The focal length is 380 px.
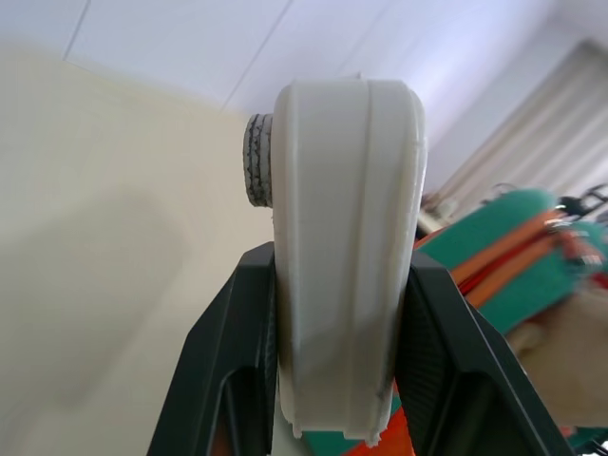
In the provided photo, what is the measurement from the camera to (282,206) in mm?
70

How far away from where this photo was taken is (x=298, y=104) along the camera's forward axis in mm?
70

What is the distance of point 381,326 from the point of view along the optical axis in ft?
0.239

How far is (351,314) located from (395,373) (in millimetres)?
19

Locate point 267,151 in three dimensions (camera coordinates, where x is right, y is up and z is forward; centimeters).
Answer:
(-0.7, 1.6, 7.5)

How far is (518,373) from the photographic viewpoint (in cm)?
6.0

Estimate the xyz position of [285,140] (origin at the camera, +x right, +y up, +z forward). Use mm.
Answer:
(-3, 16, 69)

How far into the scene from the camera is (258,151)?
0.076 meters

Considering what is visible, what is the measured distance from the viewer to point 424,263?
7.7 cm

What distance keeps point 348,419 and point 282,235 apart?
4.7 cm

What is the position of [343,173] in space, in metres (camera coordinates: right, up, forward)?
(0.007, 0.010, 0.068)

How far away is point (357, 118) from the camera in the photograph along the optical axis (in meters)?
0.069

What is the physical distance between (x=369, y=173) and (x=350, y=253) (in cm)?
1.5

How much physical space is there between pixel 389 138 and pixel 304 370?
50 millimetres

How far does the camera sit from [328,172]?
0.224 feet

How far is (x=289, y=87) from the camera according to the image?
7.2cm
